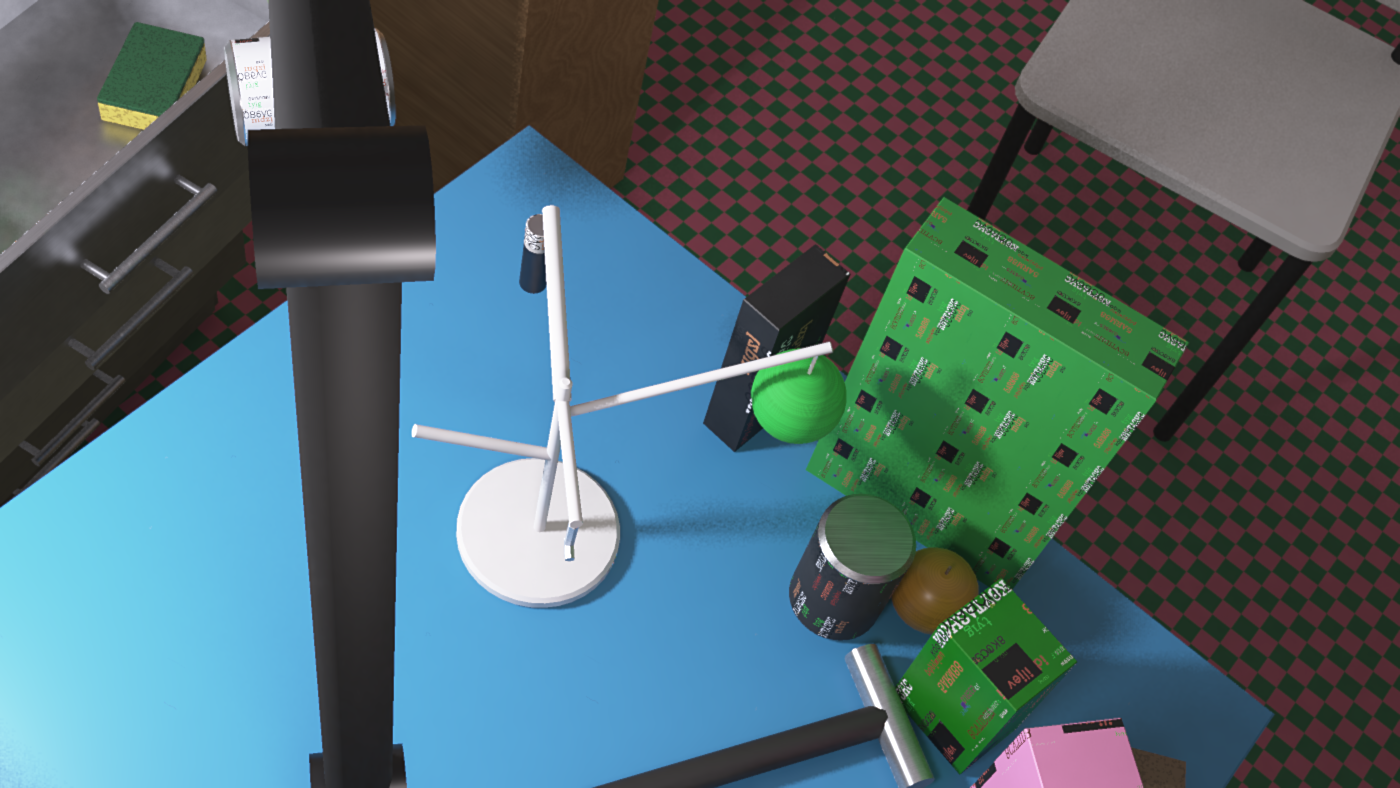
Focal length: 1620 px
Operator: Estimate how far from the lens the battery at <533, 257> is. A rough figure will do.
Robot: roughly 1.2 meters
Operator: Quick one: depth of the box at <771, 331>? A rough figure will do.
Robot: roughly 1.2 meters
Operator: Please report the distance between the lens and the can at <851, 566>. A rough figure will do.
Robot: roughly 1.2 meters
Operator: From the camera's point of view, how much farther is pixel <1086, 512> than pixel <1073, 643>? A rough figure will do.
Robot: roughly 0.9 meters
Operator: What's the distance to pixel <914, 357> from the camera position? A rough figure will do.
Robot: roughly 1.2 meters
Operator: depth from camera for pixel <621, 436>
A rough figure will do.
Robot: roughly 1.3 meters
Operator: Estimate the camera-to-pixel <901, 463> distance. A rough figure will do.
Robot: roughly 1.3 meters
